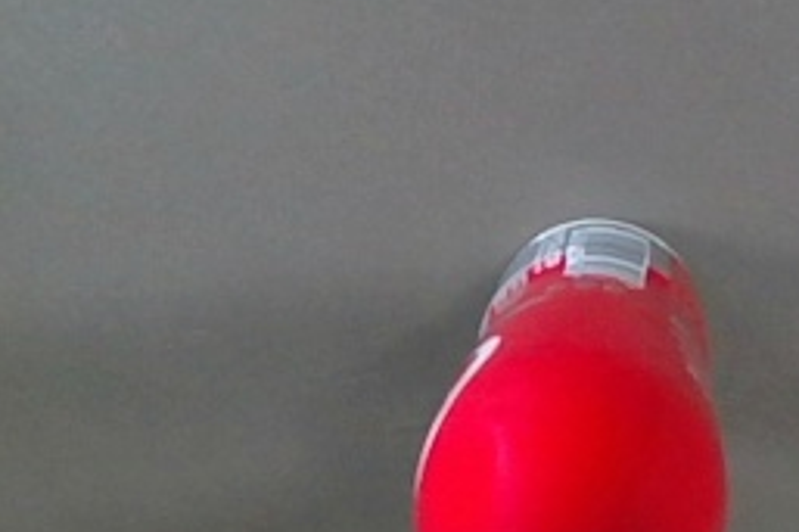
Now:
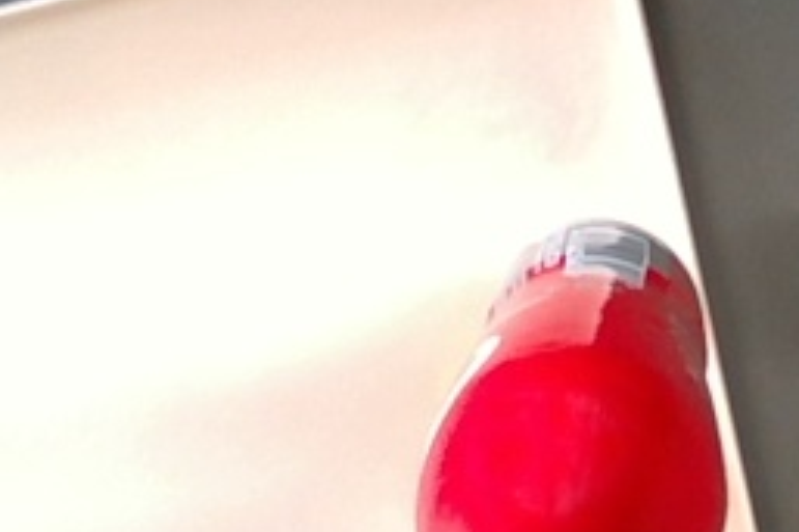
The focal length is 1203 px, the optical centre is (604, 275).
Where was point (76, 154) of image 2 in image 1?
out of view
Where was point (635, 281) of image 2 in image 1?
moved
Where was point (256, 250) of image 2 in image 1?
out of view
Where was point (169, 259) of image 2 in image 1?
out of view
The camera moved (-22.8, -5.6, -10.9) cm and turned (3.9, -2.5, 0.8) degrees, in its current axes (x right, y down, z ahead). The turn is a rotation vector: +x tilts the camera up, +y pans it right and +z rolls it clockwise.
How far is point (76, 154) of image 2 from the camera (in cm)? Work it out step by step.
Same point in image 1: out of view, so can't triangulate
Depth ≈ 41.3 cm
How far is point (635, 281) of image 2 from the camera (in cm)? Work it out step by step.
Same point in image 1: it moved, so can't triangulate
Depth ≈ 23.1 cm
